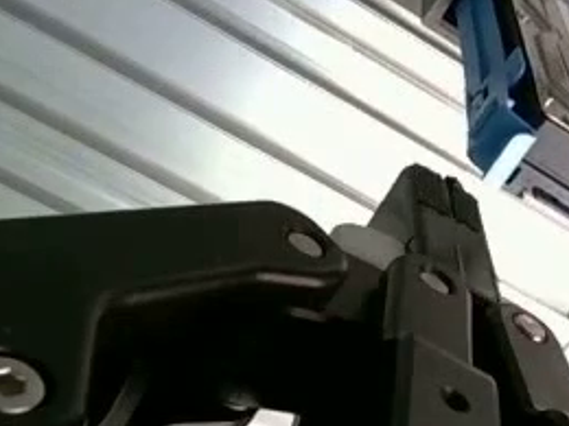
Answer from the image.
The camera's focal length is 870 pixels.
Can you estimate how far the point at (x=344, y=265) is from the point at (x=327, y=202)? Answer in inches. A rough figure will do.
It comes to 11 in.

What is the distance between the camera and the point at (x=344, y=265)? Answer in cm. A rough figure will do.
I'd say 11 cm.

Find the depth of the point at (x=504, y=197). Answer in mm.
Its depth is about 386 mm.

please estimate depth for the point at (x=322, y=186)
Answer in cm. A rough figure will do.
Close to 39 cm.

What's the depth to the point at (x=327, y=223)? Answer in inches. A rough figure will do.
Roughly 16 in from the viewpoint.

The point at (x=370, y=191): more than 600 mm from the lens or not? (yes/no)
no

